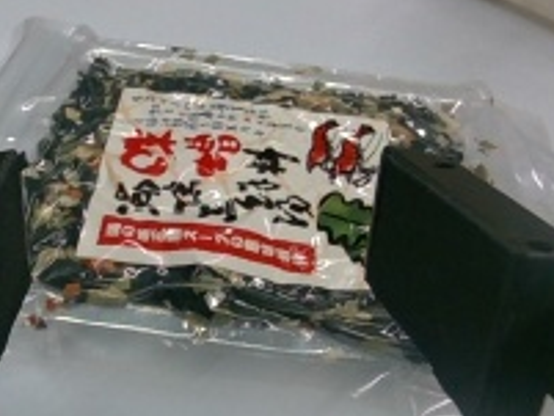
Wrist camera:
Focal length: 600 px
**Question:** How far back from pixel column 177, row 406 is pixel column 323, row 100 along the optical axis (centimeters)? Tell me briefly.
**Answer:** Pixel column 323, row 100 is 10.4 cm farther back.

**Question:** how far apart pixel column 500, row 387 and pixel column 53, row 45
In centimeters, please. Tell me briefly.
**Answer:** ~26.4 cm

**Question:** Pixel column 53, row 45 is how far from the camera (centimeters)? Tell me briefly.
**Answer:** Close to 28.4 cm.

